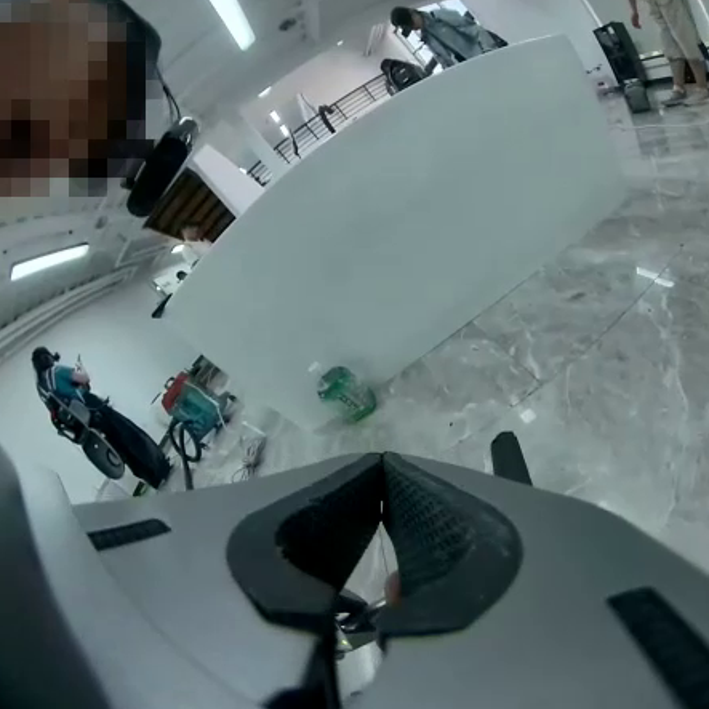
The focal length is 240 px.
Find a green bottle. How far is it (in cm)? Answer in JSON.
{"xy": [338, 386], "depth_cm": 58.5}
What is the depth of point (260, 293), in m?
0.520
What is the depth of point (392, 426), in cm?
57.0
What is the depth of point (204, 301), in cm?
50.0
